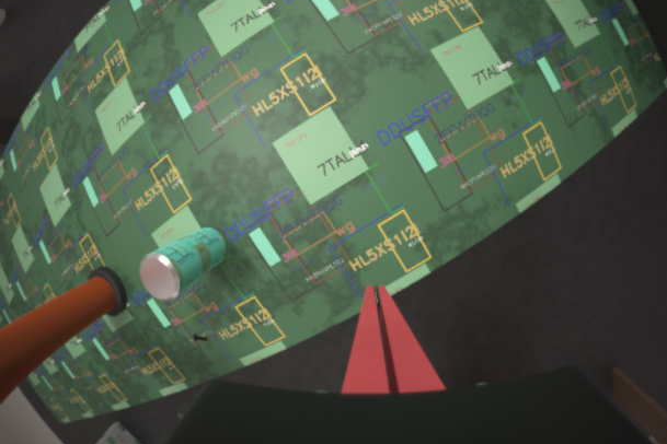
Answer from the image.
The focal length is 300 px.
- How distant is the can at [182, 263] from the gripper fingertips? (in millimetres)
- 216 mm
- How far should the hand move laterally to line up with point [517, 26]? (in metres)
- 0.223 m to the right
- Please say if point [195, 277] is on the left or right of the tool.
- left
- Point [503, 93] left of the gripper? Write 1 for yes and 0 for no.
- 0
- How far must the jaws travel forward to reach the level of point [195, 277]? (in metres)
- 0.124 m
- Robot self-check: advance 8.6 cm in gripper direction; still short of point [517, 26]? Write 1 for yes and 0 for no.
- 1
